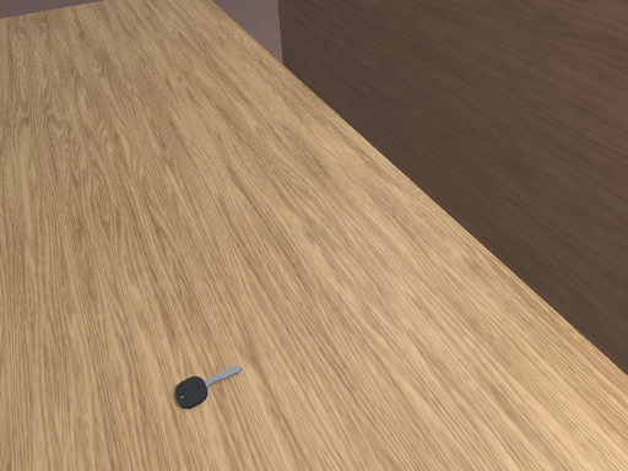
Q: the depth at the key at x=199, y=388 (inches)?
A: about 14.2 in
Q: As seen in the photo, which lies farther from the camera: the spot at x=589, y=53 or the spot at x=63, y=336?
A: the spot at x=589, y=53
Q: Not the pixel distance, the real one: how far is the spot at x=412, y=285 from the key at x=199, y=388 (inches)?
A: about 8.1 in
Q: How far is the spot at x=412, y=285 from me, looking through this camera (inches)?
A: about 17.0 in
Q: I'd like the distance from the camera to the spot at x=28, y=242. [inches]
A: about 19.4 in
Q: is the spot at x=182, y=259 nearer to camera compared to the spot at x=297, y=394
A: no
